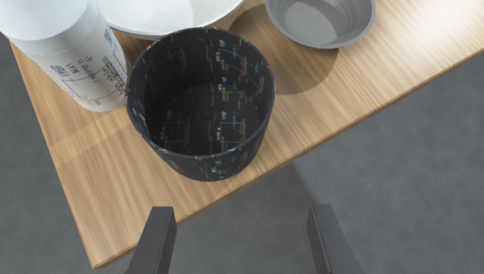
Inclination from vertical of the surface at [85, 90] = 0 deg
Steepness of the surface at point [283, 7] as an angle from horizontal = 47 deg
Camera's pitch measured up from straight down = 21 deg
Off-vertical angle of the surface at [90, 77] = 0 deg
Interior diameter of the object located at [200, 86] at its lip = 0.11m
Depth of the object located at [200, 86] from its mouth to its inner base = 0.08m
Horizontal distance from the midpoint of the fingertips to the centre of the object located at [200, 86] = 0.10m
